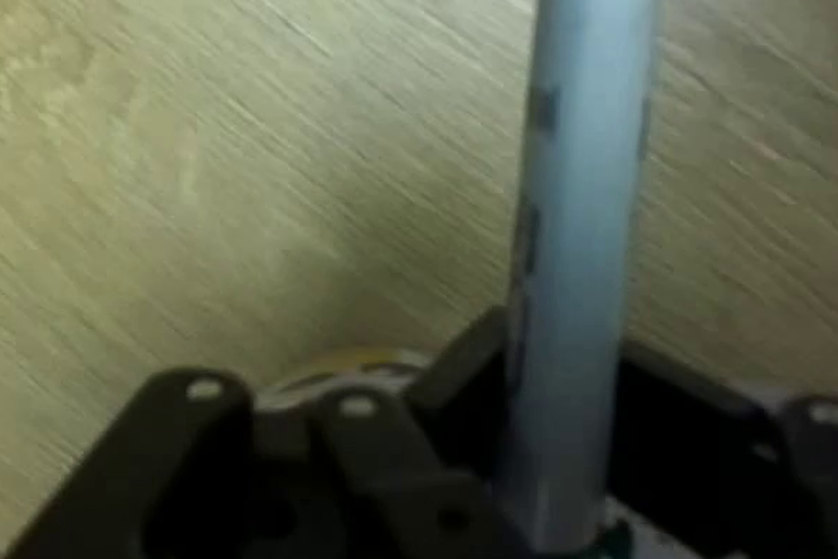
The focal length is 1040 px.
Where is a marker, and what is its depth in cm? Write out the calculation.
Position in the image: (590, 121)
Edge pixels: (518, 202), (634, 215)
Apparent span = √((634 − 518)² + (215 − 202)²) = 117 px
True span ≈ 1.4 cm
Depth = focal length × true span / apparent span = 1040 × 1.4 / 117 = 12.4 cm
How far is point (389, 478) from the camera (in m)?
0.11
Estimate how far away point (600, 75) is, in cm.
12.7
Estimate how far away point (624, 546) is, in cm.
13.7
